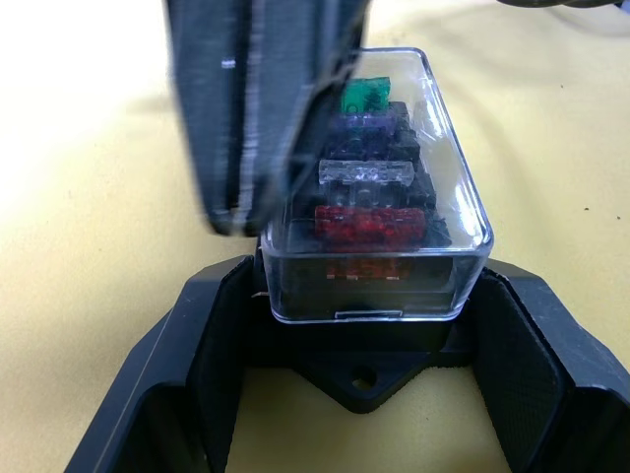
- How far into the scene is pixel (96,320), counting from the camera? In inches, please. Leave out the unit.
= 4.0
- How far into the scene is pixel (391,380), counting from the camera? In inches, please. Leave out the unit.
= 3.0
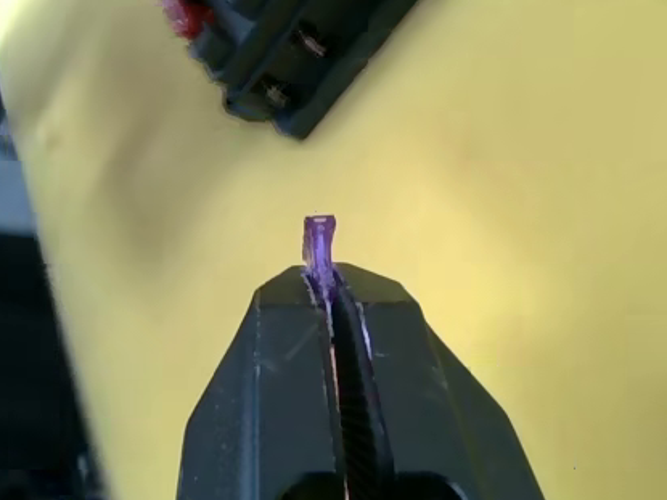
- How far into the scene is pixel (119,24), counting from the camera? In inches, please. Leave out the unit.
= 9.7
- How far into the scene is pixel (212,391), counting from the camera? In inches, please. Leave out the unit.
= 2.7
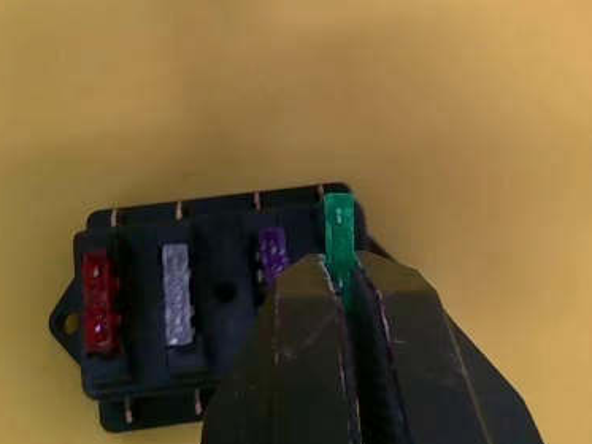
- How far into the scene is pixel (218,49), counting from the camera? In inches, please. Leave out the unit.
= 6.4
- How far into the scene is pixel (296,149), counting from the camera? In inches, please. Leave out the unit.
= 6.2
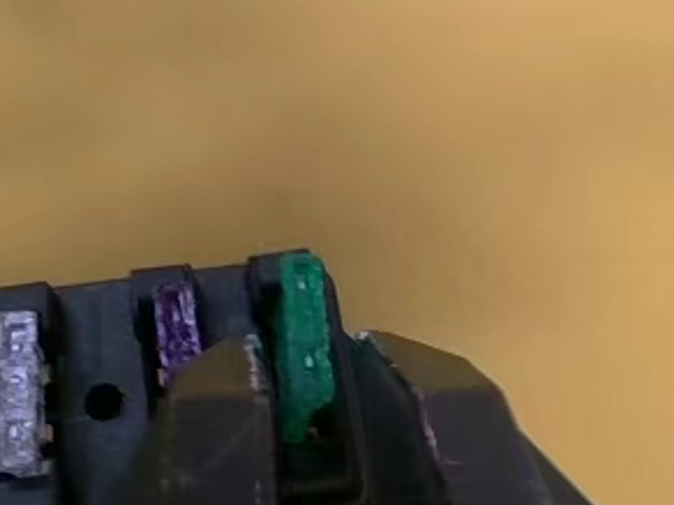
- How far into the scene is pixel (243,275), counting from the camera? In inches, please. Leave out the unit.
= 4.8
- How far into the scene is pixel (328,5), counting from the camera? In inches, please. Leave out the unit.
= 6.4
